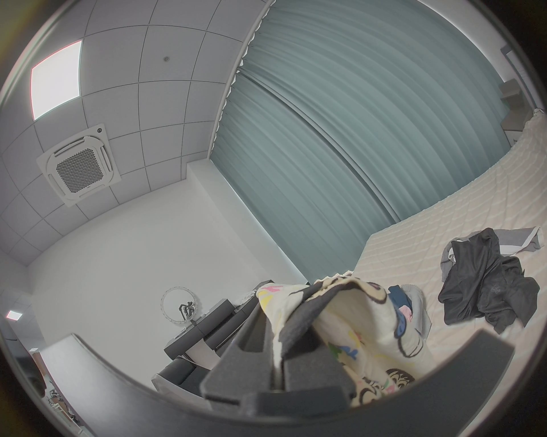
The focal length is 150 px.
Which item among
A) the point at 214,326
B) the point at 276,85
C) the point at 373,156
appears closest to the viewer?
the point at 373,156

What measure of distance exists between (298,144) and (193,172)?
185.5 cm

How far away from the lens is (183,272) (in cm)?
182.5

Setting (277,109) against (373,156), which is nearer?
(373,156)

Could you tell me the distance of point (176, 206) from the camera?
2.232 m

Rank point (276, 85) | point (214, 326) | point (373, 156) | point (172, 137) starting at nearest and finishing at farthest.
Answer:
point (373, 156)
point (276, 85)
point (214, 326)
point (172, 137)

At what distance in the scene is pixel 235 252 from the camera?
2.296 m

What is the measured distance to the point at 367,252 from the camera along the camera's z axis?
1036 mm

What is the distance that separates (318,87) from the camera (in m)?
1.026

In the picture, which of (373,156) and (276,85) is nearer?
(373,156)

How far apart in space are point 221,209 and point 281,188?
1017mm

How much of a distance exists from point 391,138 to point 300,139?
0.846 meters

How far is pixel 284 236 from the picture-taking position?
217.8cm

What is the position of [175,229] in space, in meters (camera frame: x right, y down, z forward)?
(-1.546, 0.167, 2.052)

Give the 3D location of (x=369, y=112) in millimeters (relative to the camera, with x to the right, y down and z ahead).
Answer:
(773, -854, 894)

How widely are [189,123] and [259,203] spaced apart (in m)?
1.589

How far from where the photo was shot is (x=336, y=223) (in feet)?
5.093

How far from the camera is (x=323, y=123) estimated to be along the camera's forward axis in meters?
1.171

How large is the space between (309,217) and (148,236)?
7.710ft

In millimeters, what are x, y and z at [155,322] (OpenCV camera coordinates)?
(-1519, 1344, 1327)

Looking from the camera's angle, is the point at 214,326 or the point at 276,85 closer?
the point at 276,85

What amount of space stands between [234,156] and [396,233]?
223.4 centimetres

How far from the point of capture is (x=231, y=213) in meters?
2.281
